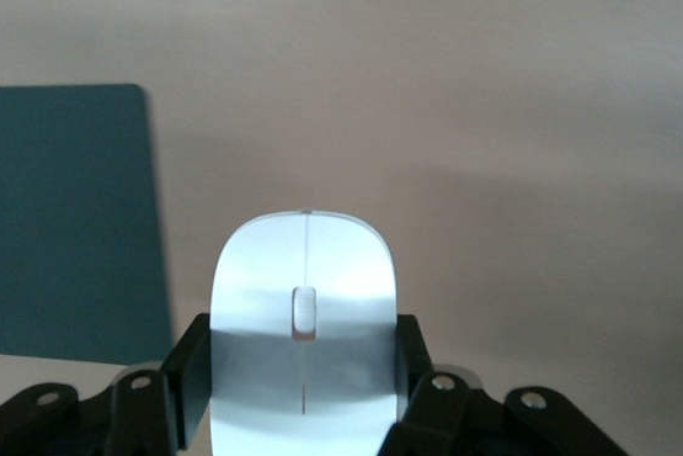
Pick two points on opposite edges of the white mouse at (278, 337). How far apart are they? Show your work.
Real size ≈ 5.6 cm
Endpoints: (212, 337), (394, 337)
Size in the image = 394 - 212 = 182 px
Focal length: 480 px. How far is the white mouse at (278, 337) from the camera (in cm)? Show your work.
Distance from the camera = focal length × real size / size in the image = 480 × 5.6 / 182 = 14.8 cm
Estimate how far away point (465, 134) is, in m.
0.280
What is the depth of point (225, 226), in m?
0.318
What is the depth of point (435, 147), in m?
0.285
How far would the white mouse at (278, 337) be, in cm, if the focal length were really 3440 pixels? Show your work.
Distance from the camera = focal length × real size / size in the image = 3440 × 5.6 / 182 = 105.8 cm
